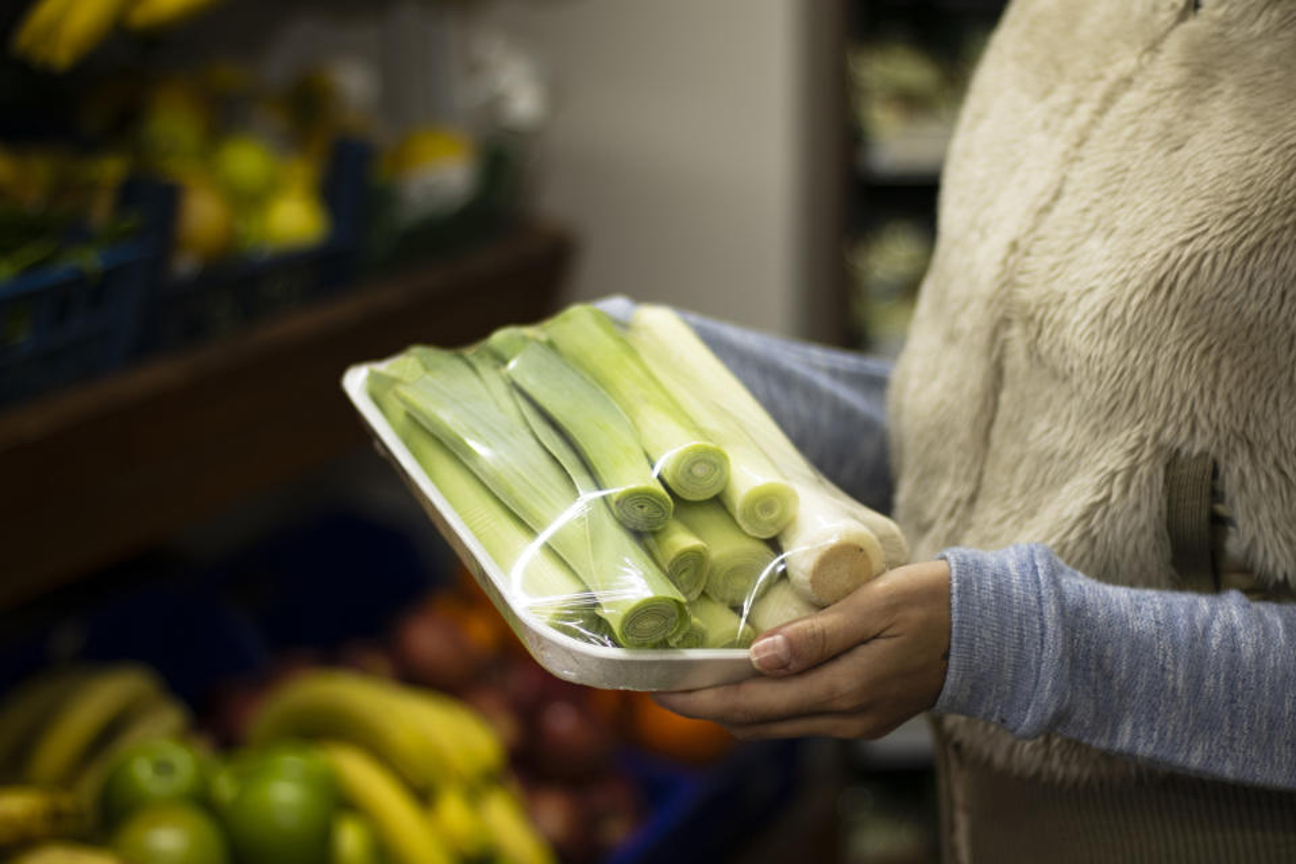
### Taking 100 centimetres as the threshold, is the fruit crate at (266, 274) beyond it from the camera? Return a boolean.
true

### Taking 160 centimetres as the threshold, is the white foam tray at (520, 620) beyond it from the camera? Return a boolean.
false

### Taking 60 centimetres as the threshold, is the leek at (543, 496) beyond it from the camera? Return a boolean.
true

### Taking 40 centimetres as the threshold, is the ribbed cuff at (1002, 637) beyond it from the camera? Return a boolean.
true

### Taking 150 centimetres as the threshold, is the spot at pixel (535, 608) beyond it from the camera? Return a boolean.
false

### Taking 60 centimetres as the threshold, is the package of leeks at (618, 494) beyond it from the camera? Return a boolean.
true

